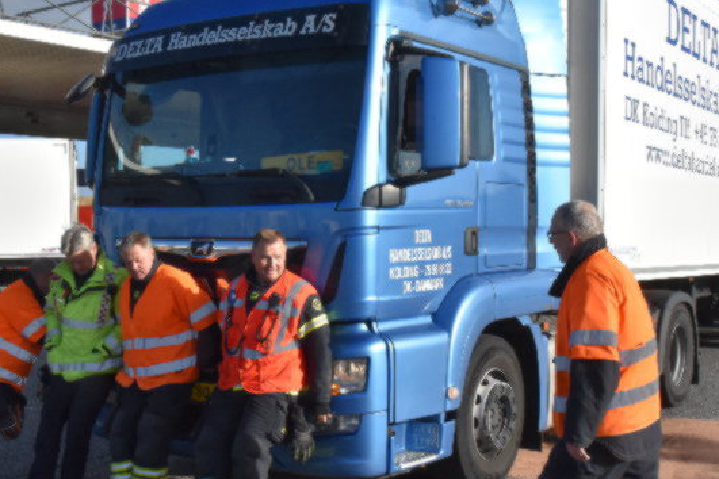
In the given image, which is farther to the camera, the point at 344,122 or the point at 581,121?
the point at 581,121

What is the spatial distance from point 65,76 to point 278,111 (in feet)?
53.1

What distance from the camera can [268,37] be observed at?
515cm

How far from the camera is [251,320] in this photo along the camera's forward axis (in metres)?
4.63

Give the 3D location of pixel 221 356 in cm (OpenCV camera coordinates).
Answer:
(-74, 63, 505)

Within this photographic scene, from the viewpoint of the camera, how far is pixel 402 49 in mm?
4935

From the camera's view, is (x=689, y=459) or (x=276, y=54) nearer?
(x=276, y=54)

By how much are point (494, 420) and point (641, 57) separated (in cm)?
312

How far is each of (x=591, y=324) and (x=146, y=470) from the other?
261 centimetres

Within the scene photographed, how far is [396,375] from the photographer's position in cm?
471

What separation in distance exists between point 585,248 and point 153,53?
299cm

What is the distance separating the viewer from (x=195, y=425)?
515 cm

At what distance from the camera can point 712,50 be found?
8.65m

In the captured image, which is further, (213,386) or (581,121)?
(581,121)

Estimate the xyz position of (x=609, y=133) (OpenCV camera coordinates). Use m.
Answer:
(1.71, -0.72, 6.57)

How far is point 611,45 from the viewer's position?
660cm

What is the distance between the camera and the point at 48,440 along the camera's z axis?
5303 millimetres

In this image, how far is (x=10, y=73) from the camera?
758 inches

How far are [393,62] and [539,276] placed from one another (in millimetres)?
1861

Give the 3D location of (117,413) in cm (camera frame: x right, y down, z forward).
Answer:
(-134, 96, 519)

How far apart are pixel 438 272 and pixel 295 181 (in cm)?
94
